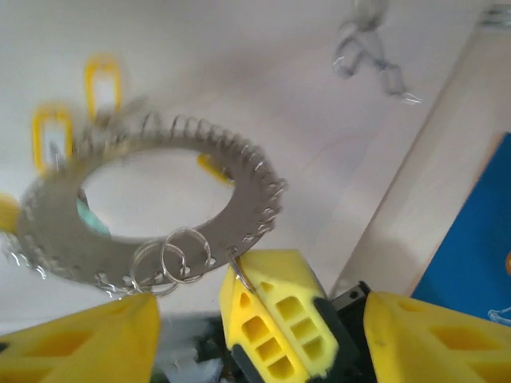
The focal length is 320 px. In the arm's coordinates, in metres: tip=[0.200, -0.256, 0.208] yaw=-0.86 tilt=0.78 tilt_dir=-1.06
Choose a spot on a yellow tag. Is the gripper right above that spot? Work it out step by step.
Yellow tag: at (56, 115)
Going straight down, the gripper lands at: (63, 132)
Gap right in the image ≈ -0.001 m
Gap up in the image ≈ 0.013 m
Image right, in the arm's axes = (cos(yaw), sin(yaw)) = (cos(-0.86), sin(-0.86)) = (0.652, -0.758)
Image up, in the arm's axes = (-sin(yaw), cos(yaw)) = (0.758, 0.652)
Move = gap right · image right + gap up · image up = -0.001 · (0.652, -0.758) + 0.013 · (0.758, 0.652) = (0.009, 0.009) m
Target = tip + move = (0.200, -0.256) + (0.009, 0.009) = (0.209, -0.247) m
Length of the move = √(0.009² + 0.009²) = 0.013 m
Lined up (within 0.02 m)? 0.013 < 0.02, so yes
